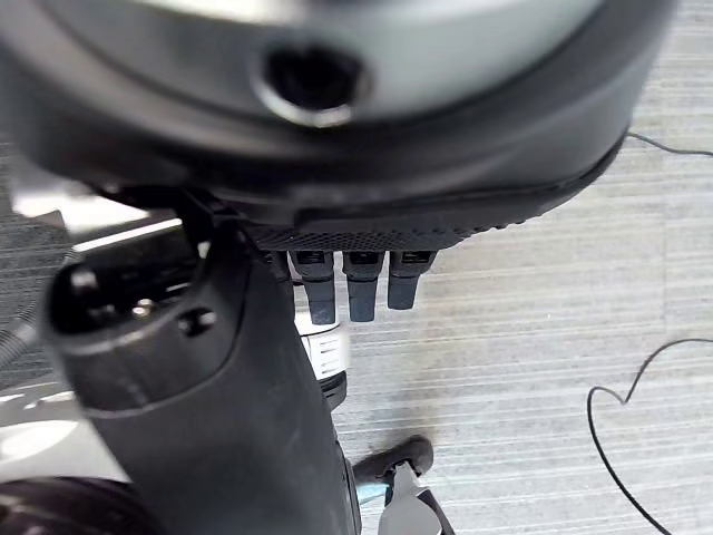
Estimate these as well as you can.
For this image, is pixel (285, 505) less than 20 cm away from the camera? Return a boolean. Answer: True
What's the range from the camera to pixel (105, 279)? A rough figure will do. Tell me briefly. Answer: The z-distance from the camera to pixel (105, 279) is 5 cm.
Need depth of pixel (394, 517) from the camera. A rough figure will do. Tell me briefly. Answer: Pixel (394, 517) has a depth from the camera of 48 cm.
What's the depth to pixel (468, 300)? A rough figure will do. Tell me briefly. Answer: Looking through the camera, pixel (468, 300) is about 65 cm away.
